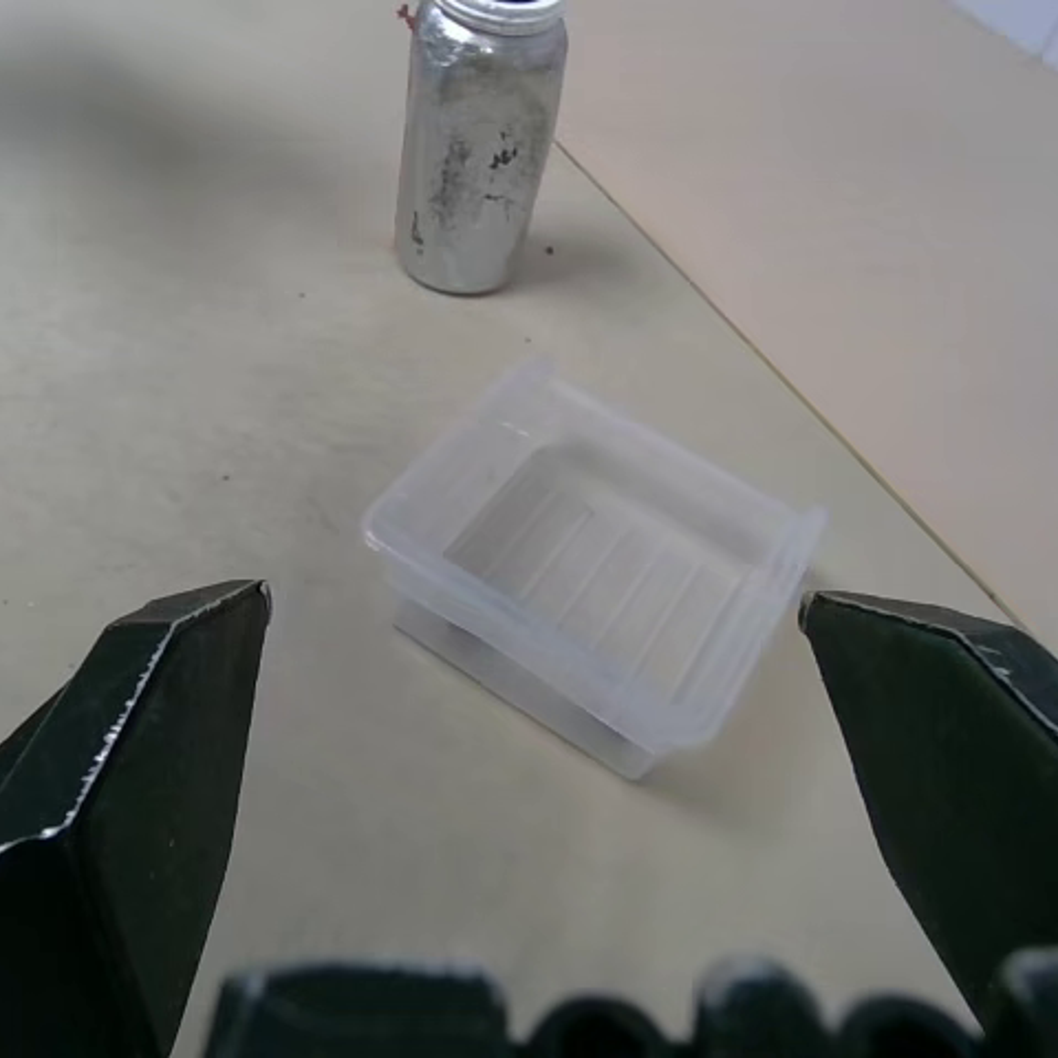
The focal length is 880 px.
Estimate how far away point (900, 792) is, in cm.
8.4
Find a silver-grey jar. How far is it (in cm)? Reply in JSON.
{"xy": [488, 56], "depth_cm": 28.0}
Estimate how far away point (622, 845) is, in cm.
21.2
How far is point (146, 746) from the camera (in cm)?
6.7
